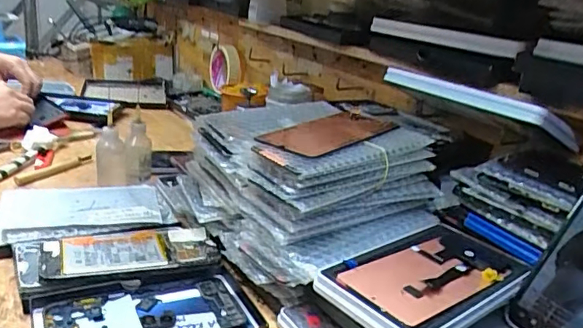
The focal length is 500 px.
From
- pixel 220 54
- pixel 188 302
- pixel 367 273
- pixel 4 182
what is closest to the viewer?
pixel 367 273

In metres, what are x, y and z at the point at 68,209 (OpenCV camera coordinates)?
(-0.240, 0.049, 0.523)

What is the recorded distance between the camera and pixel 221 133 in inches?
19.37

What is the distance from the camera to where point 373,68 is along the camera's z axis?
0.649 m

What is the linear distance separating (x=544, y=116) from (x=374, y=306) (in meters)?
0.204

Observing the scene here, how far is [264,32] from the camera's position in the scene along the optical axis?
2.526ft

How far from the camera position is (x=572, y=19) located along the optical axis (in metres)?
0.389

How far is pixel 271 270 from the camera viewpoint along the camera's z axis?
0.429 metres

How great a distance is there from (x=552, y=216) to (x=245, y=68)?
634 millimetres

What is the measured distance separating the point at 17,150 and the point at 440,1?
0.591m

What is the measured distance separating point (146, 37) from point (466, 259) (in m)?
0.907

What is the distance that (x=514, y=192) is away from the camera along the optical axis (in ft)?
1.464

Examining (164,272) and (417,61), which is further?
(417,61)

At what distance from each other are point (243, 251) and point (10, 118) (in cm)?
48.2

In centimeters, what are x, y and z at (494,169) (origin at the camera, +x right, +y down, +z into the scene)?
(18.1, 0.6, 46.3)

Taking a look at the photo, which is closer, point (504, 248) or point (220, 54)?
point (504, 248)

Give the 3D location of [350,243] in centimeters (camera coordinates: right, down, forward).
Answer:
(5.0, 6.9, 43.5)

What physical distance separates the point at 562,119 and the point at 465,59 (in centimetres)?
9.5

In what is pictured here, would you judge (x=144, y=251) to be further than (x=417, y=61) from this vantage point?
No

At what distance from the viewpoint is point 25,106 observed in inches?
29.28

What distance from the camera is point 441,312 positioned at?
0.359m

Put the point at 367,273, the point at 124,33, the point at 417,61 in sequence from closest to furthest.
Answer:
the point at 367,273 → the point at 417,61 → the point at 124,33

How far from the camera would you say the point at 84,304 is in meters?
0.410
